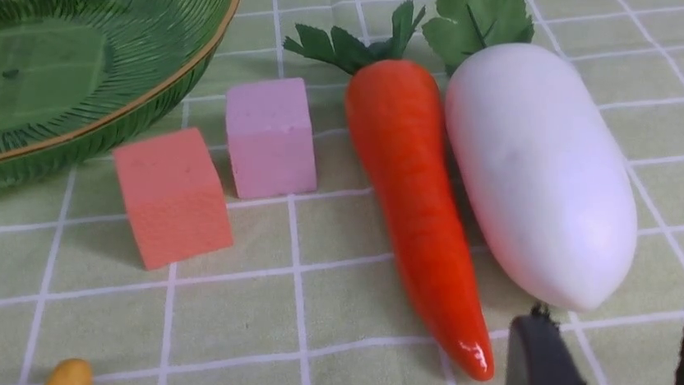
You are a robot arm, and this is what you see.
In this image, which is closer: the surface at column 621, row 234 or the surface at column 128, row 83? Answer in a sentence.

Pretty sure it's the surface at column 621, row 234.

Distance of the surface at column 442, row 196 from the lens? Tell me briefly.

Estimated at 29.9 centimetres.

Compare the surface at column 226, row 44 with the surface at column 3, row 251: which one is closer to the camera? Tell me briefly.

Looks like the surface at column 3, row 251.

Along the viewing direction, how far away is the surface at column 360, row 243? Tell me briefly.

Roughly 31.8 centimetres.

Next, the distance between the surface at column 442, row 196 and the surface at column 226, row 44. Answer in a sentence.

It comes to 19.0 centimetres.

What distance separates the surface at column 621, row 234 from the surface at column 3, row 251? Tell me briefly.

Roughly 24.8 centimetres in a straight line.

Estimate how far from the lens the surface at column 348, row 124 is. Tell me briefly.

Roughly 34.8 centimetres.

